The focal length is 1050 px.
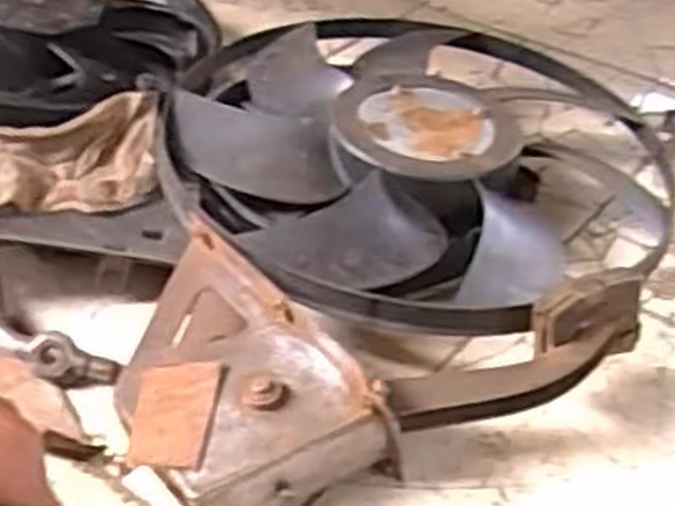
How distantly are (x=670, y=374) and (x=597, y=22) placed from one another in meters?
0.612

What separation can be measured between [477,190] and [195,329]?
0.260 metres

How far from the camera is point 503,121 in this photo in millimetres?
963

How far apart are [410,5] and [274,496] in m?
0.832

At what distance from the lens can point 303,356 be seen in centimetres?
74.1

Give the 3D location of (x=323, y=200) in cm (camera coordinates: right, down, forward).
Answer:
(-1.1, -4.4, 88.6)

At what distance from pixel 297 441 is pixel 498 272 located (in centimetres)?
21.3

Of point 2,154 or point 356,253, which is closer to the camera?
point 356,253

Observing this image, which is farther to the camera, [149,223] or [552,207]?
[552,207]

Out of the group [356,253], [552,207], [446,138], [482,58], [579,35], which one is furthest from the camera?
[579,35]

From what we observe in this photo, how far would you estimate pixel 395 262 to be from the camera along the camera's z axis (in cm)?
82.6

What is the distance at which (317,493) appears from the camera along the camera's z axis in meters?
0.721

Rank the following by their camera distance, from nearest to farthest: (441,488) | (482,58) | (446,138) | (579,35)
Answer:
(441,488), (446,138), (482,58), (579,35)

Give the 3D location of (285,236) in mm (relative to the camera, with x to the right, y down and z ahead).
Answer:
(-41, -13, 847)

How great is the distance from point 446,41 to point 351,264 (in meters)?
0.377

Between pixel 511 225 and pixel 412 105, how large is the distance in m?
0.160

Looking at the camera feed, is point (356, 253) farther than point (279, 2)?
No

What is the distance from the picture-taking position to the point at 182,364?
29.38 inches

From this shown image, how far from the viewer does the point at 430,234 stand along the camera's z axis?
33.22 inches

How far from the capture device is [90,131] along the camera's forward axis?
95.9cm

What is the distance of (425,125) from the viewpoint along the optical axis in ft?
3.054

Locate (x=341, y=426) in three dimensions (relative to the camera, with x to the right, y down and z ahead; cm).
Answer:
(0.3, 11.4, 69.4)

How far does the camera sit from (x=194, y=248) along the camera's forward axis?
2.720 ft
